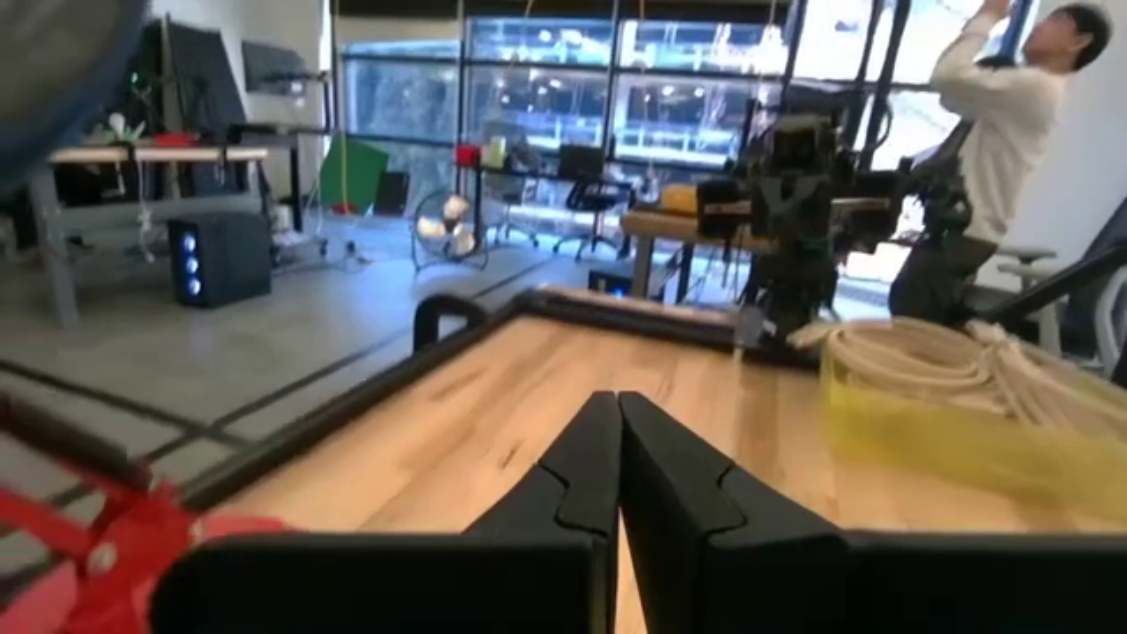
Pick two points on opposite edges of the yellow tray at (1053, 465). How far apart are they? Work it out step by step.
Physical size ≈ 6.4 cm
Opposite edges: (961, 482), (982, 412)
Size in the image = √((982 − 961)² + (482 − 412)²) = 73 px
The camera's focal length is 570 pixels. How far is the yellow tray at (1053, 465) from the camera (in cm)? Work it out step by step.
Depth = focal length × physical size / size in the image = 570 × 6.4 / 73 = 50.0 cm
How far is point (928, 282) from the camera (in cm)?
205.6
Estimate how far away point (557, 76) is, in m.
4.906
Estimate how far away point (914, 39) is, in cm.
409.3
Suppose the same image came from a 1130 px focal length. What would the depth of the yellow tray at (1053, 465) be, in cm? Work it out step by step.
Depth = focal length × physical size / size in the image = 1130 × 6.4 / 73 = 99.1 cm
